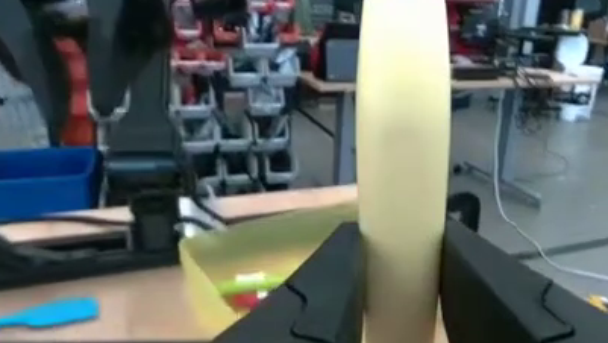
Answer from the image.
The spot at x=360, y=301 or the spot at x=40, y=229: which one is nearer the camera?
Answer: the spot at x=360, y=301
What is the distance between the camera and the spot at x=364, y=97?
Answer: about 10.1 cm
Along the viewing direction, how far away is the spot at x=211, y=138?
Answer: about 219.9 cm
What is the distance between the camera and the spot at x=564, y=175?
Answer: about 321.1 cm
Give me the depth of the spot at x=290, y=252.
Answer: about 60.1 cm
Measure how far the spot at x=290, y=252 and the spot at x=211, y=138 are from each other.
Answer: about 166.1 cm
